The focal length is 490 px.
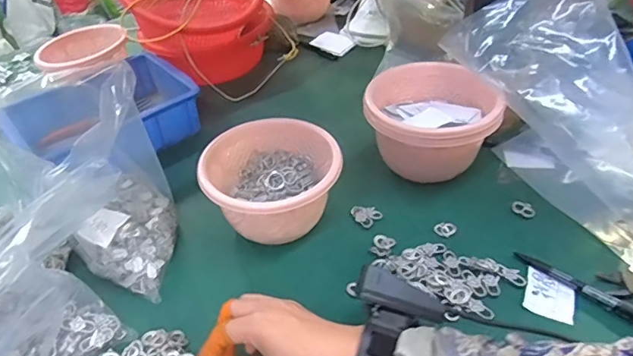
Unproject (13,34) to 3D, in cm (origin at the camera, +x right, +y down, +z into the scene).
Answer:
(-157.4, -74.4, 239.4)

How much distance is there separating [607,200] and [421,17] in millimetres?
423

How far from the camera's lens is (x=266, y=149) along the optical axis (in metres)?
0.586

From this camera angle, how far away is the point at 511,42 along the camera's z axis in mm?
548

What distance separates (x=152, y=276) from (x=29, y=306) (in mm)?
115

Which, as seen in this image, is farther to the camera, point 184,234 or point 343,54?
point 343,54

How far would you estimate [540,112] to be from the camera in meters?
0.527

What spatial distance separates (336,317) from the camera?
18.50 inches

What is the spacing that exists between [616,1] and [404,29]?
34.5 cm

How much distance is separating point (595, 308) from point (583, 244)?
0.265 feet

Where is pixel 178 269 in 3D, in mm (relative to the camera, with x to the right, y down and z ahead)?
(-150, 99, 518)

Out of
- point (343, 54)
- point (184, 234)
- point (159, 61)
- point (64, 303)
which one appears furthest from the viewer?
point (343, 54)

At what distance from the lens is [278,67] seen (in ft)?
2.635

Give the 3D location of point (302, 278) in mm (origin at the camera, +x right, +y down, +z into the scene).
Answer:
(-16, 103, 501)

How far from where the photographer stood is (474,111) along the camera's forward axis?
60.9 centimetres

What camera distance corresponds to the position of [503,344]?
1.218 feet

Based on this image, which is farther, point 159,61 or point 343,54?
point 343,54

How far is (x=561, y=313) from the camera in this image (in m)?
0.467

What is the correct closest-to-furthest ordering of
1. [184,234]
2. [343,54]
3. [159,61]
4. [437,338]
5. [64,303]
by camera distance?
[437,338], [64,303], [184,234], [159,61], [343,54]

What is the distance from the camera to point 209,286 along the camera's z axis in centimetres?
50.4

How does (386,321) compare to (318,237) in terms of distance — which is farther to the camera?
(318,237)

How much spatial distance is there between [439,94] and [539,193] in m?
0.168

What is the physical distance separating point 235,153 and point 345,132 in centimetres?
18.6
